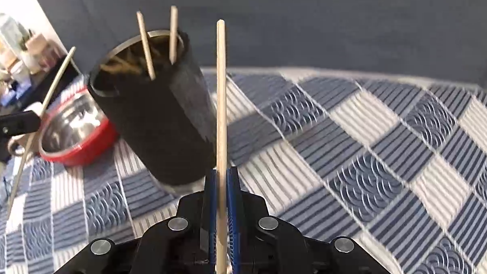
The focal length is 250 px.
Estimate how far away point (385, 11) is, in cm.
24.6
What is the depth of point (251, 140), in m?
0.319
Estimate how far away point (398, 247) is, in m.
0.171
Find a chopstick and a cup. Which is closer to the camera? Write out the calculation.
Chopstick: pixel (139, 15), depth ~ 24.6 cm
Cup: pixel (166, 119), depth ~ 21.2 cm
Comparison: 21.2 < 24.6
Closer: cup
